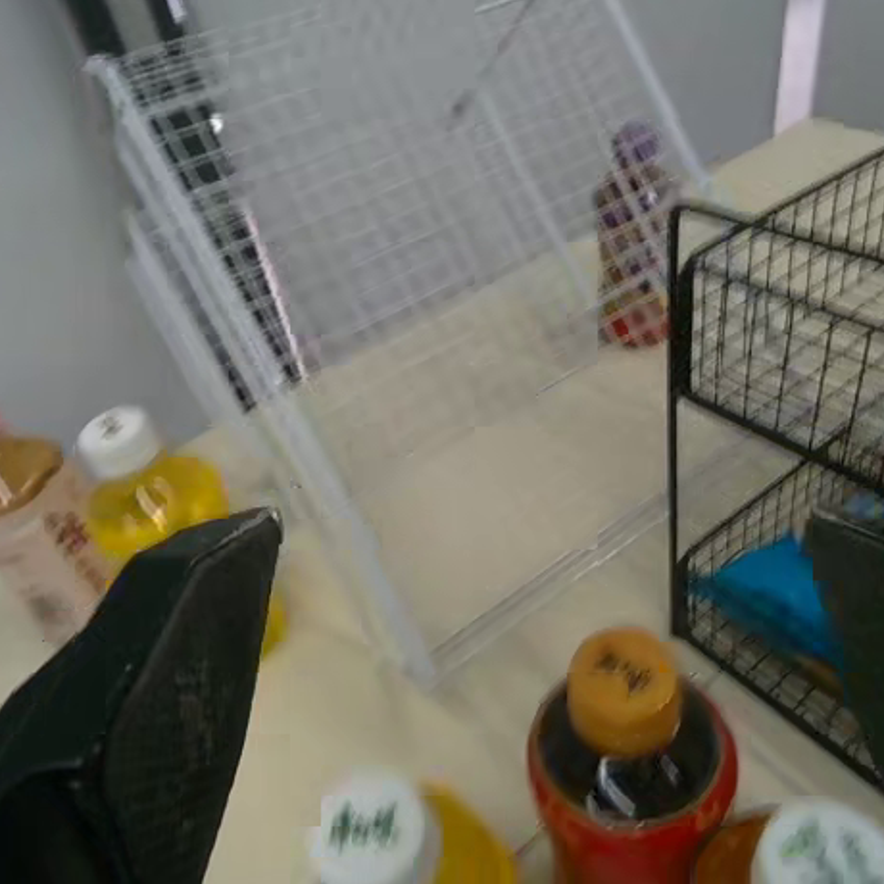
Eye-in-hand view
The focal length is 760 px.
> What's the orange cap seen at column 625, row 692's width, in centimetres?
Around 2.9 centimetres, I'd say.
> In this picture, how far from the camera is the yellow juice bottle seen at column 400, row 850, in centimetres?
About 17.3 centimetres from the camera.
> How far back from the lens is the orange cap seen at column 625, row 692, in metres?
I'd say 0.196 metres.
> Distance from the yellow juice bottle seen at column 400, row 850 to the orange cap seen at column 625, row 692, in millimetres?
Roughly 67 millimetres.
